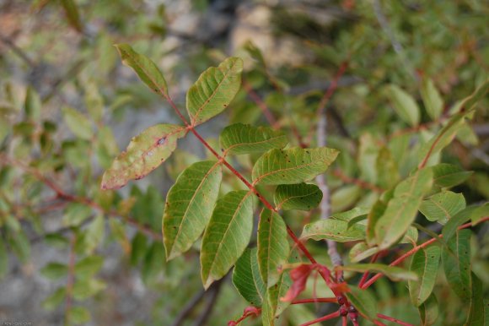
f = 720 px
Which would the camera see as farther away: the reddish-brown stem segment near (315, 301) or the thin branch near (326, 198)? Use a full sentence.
Ranking the reddish-brown stem segment near (315, 301) and the thin branch near (326, 198) by depth, the farther comes out as the thin branch.
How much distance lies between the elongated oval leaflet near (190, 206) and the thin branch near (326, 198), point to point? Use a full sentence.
In the real scene, the elongated oval leaflet near (190, 206) and the thin branch near (326, 198) are separated by 15.0 cm, point to point.
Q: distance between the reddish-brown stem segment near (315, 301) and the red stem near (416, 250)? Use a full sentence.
A string stretched from the reddish-brown stem segment near (315, 301) to the red stem near (416, 250) would measure 6.6 cm.
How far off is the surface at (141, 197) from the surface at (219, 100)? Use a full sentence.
The surface at (219, 100) and the surface at (141, 197) sit about 24.4 cm from each other.
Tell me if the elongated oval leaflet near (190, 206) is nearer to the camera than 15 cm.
no
